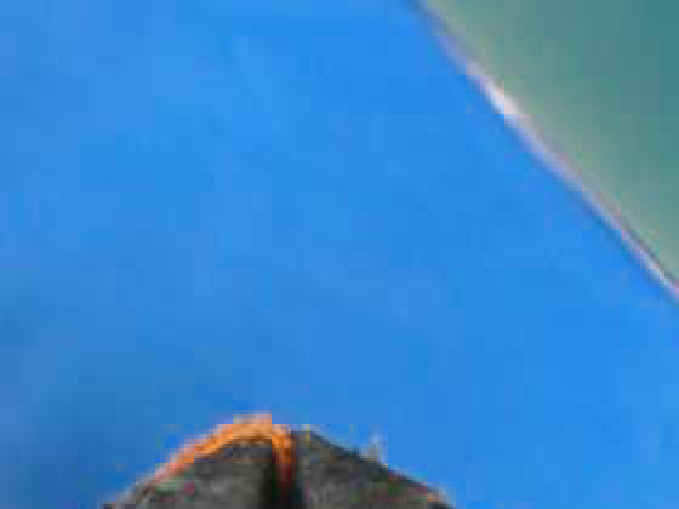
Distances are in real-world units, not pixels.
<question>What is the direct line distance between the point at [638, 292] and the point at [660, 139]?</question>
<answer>43 mm.</answer>
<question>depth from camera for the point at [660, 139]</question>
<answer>390 mm.</answer>
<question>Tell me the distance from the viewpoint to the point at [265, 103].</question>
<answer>386 mm.</answer>
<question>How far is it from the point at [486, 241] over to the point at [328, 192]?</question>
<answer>39 mm.</answer>
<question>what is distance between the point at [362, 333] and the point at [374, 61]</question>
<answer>75 mm.</answer>
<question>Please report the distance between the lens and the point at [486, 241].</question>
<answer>372 mm.</answer>
